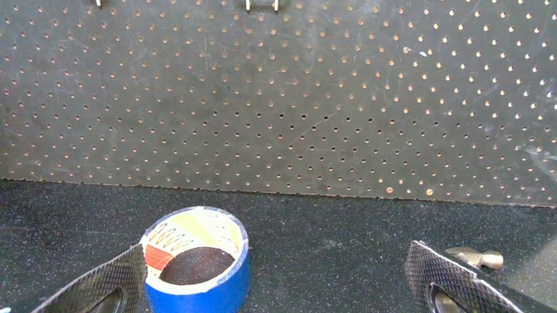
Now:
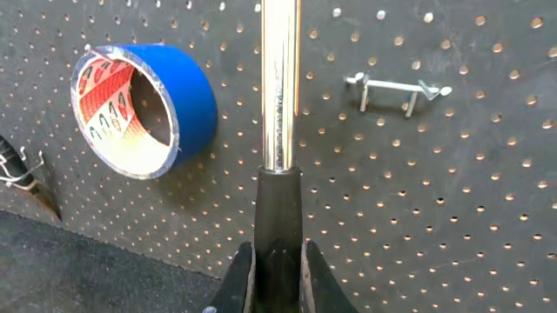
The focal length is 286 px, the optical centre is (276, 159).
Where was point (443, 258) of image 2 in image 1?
[318, 117]
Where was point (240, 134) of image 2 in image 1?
[165, 41]
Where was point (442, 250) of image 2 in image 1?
[316, 110]
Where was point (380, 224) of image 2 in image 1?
[274, 98]
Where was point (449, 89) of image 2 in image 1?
out of view
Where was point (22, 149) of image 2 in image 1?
out of view
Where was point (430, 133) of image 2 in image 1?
[291, 21]
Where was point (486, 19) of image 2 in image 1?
out of view
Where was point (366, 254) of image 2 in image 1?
[270, 128]
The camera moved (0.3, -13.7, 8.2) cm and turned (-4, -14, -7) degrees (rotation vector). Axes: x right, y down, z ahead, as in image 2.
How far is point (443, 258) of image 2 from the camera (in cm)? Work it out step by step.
In image 1: (318, 117)
Lens distortion: small
Without the rotation = (318, 117) rotated by (4, 14, 7) degrees = (401, 103)
Parallax in y = 103 - 258 = -155 px
Pixels from centre = 103 - 159 = -56 px
Depth = (focal length · move down - pixels from centre · move ahead) / parallax = (286 · (-13.7) - (-56) · 8.2) / (-155) = (-3918.2 - (-459.2)) / (-155) = -3459 / (-155) = 22.3 cm
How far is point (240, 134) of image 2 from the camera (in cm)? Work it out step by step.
In image 1: (165, 41)
Lens distortion: small
Without the rotation = (165, 41) rotated by (4, 14, 7) degrees = (253, 16)
Parallax in y = 16 - 134 = -118 px
Pixels from centre = 16 - 159 = -143 px
Depth = (focal length · move down - pixels from centre · move ahead) / parallax = (286 · (-13.7) - (-143) · 8.2) / (-118) = (-3918.2 - (-1172.6)) / (-118) = -2745.6 / (-118) = 23.3 cm
